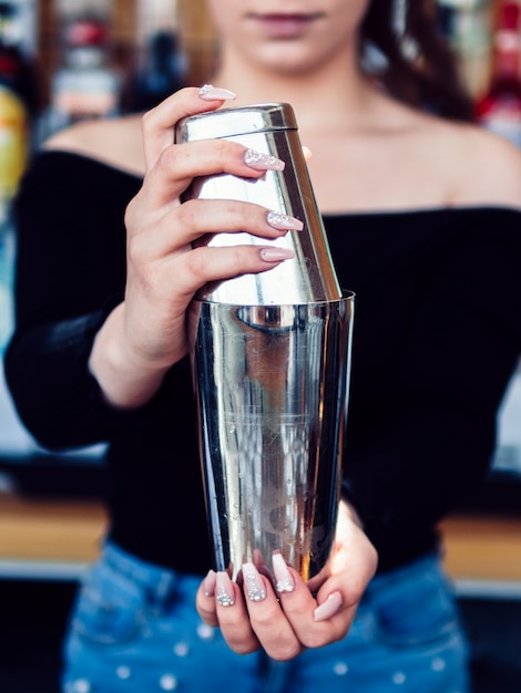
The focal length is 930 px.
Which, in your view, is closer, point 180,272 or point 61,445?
point 180,272

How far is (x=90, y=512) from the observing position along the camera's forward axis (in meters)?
1.53

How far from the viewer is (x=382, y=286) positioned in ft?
2.50

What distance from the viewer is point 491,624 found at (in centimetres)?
188

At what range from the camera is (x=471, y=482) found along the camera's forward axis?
737mm

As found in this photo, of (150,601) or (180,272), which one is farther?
(150,601)

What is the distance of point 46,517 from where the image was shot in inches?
59.6

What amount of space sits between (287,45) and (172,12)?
0.84 metres

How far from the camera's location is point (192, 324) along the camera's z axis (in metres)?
0.45

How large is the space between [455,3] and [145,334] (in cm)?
119

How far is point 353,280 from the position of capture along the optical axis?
0.75 meters

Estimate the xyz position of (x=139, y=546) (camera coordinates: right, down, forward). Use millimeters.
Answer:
(-101, 167, 777)

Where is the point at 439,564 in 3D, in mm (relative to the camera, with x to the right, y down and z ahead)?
(157, 191, 819)

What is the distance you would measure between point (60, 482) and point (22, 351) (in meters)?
0.89

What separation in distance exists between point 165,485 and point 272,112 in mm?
419

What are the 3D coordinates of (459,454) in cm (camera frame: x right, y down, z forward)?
(15, 8, 71)

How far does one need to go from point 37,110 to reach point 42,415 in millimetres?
1048

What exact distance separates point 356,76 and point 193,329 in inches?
18.8

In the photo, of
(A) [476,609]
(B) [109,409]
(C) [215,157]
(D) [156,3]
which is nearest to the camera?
(C) [215,157]

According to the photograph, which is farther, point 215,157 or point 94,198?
point 94,198

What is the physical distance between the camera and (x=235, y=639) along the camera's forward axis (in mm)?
486

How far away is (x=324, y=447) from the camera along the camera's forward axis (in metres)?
0.46

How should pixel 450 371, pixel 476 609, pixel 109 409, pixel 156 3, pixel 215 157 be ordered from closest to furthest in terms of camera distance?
1. pixel 215 157
2. pixel 109 409
3. pixel 450 371
4. pixel 156 3
5. pixel 476 609
